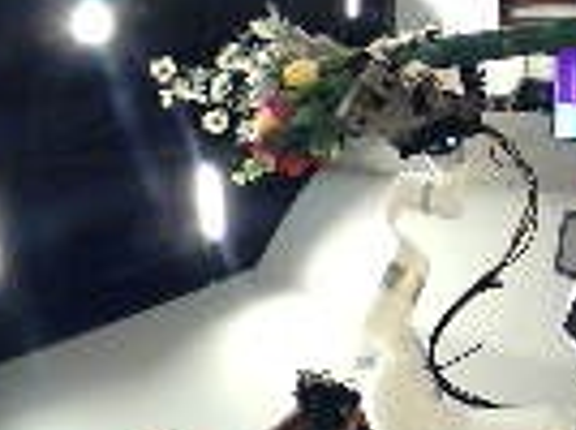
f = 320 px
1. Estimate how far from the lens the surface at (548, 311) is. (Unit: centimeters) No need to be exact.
Close to 154 cm.
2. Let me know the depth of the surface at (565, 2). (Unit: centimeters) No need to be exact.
That's 224 cm.
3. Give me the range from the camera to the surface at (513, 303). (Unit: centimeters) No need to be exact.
It's roughly 171 cm from the lens.
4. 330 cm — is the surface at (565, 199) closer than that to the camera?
yes
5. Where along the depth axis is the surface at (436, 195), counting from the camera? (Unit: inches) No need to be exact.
Around 23 in.
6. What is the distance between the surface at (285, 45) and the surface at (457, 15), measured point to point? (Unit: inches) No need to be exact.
163 in or so.
